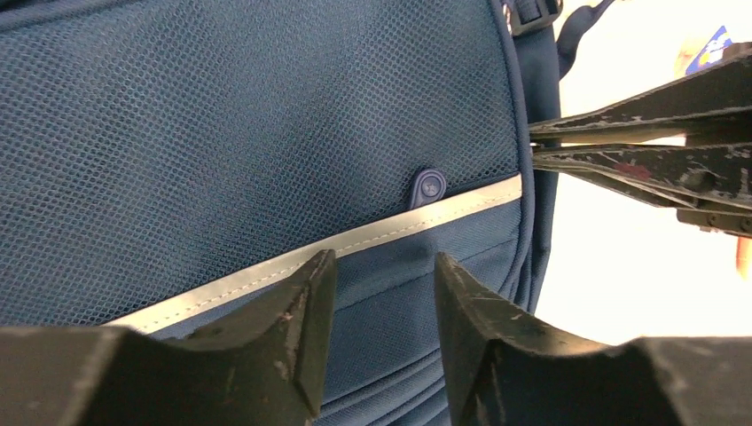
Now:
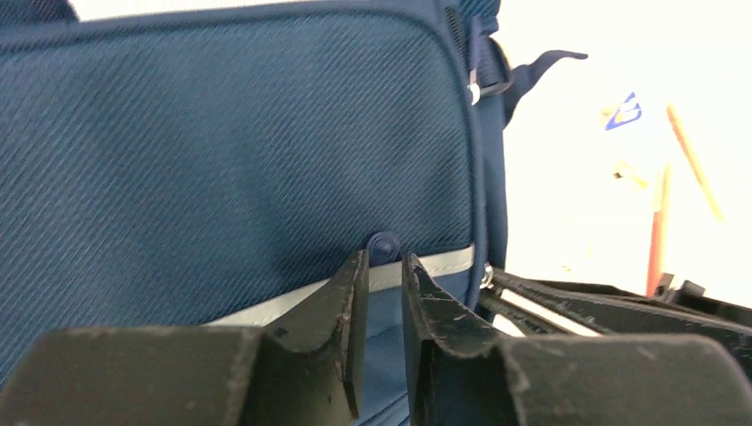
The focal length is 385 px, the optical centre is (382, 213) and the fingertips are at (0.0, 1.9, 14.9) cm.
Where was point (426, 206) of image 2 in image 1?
[471, 139]
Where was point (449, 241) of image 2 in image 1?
[496, 172]
